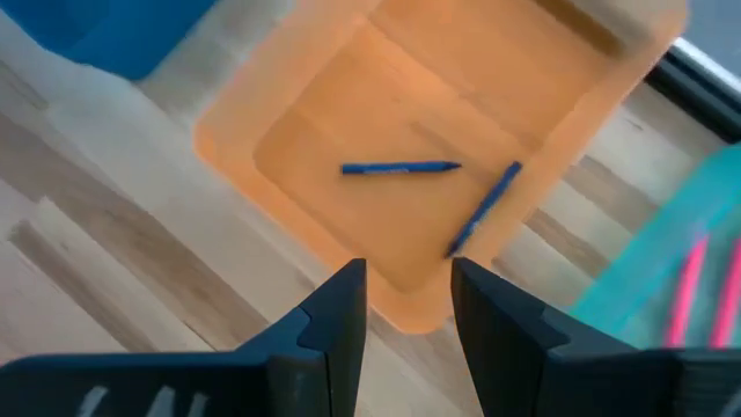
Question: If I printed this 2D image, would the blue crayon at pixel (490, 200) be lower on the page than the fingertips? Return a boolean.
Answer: False

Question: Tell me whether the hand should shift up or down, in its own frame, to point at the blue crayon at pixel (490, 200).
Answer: Down

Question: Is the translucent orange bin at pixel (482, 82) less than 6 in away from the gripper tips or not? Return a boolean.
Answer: False

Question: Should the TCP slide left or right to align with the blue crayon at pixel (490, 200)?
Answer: Right

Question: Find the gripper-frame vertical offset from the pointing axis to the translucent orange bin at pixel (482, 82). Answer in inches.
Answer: Up 1.8 in

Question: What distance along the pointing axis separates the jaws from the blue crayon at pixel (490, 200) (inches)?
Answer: Approximately 6.5 in

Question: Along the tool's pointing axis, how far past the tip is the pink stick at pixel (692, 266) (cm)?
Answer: Approximately 13.9 cm

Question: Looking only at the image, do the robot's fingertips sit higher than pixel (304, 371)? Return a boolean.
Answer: True

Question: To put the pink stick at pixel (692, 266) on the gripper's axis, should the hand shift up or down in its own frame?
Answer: Down

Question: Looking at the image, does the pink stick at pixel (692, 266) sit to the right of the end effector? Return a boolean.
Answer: True

